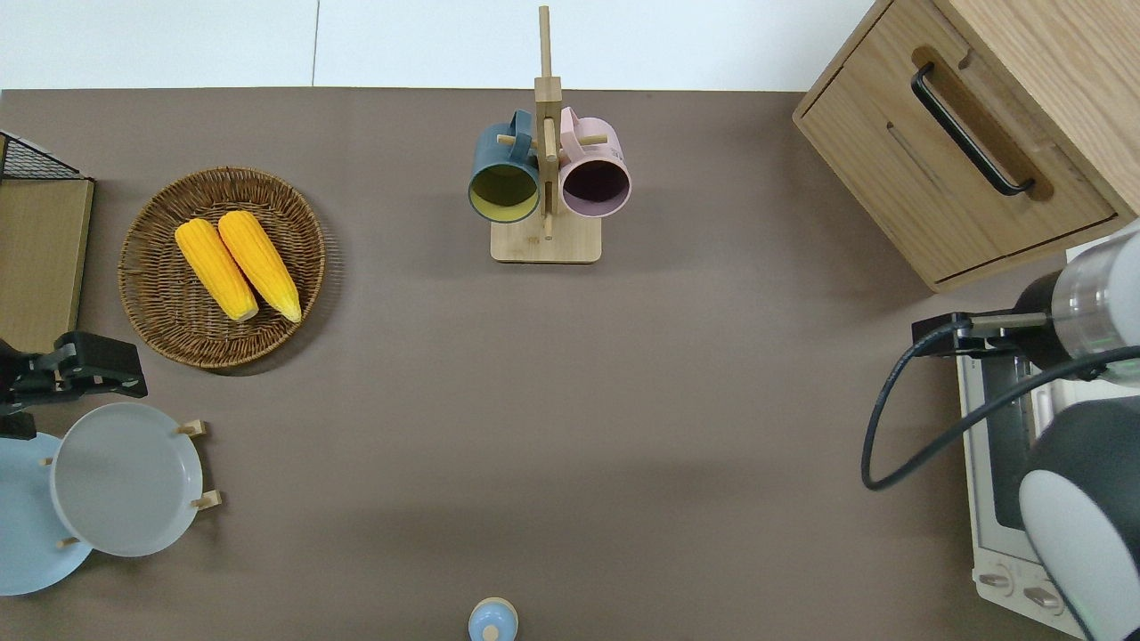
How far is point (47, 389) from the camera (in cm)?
44.2
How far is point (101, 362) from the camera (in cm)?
44.3
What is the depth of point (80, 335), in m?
0.435
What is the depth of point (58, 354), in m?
0.428
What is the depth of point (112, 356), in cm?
45.7
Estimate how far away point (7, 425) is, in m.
0.487
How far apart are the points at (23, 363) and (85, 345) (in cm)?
3.5
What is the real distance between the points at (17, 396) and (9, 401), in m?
0.005
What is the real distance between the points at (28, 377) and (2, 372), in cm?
2.2
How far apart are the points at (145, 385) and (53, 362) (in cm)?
8.9
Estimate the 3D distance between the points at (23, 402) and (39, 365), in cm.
2.9
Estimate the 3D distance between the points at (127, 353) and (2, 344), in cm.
7.9
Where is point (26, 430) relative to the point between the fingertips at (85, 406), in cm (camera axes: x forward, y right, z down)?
-1.5, -3.7, 1.7
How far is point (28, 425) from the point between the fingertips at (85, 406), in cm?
4.3
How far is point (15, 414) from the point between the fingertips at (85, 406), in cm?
4.6
